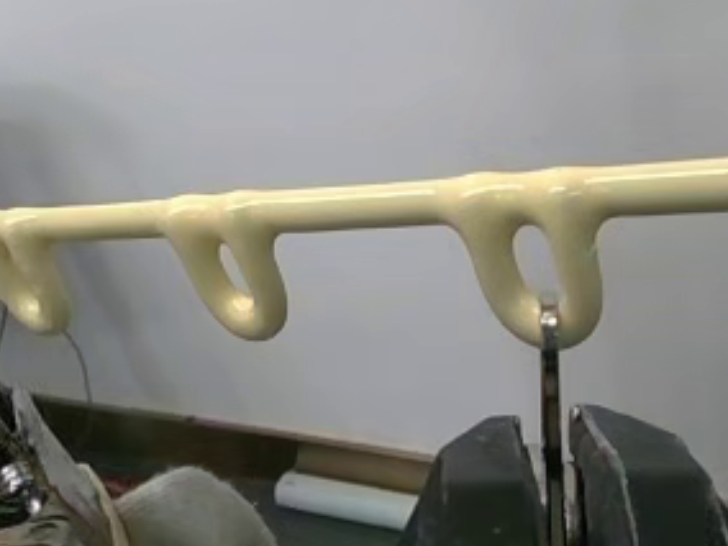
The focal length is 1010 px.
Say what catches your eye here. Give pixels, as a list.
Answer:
- clip (547, 401)

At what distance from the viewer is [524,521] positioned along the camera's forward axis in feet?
0.242

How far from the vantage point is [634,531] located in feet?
0.237

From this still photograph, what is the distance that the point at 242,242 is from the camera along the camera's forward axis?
0.128 metres

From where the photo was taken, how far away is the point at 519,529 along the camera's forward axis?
0.073m

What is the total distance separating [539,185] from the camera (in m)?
0.108
